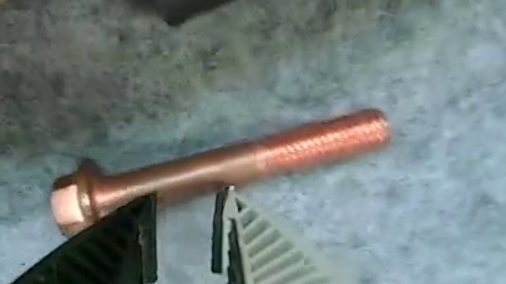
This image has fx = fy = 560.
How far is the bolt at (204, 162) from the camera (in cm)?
12.5
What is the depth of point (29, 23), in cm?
12.3
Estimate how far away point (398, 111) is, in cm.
12.7
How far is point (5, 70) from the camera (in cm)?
12.7
